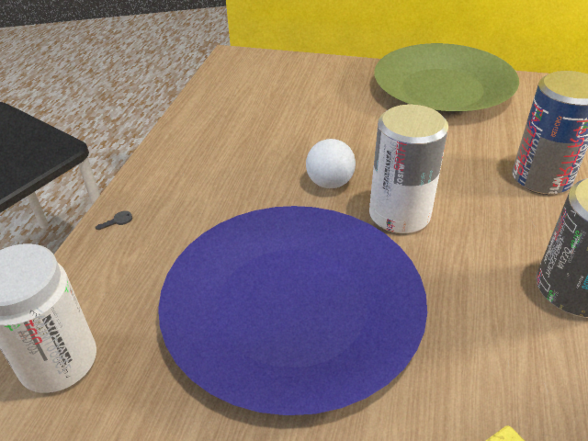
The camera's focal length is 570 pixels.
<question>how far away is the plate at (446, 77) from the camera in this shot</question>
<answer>846 mm.</answer>
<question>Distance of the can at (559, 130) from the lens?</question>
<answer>593 mm.</answer>
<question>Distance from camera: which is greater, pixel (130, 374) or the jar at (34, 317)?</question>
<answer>Pixel (130, 374).</answer>
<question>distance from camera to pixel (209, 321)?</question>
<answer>516 mm.</answer>
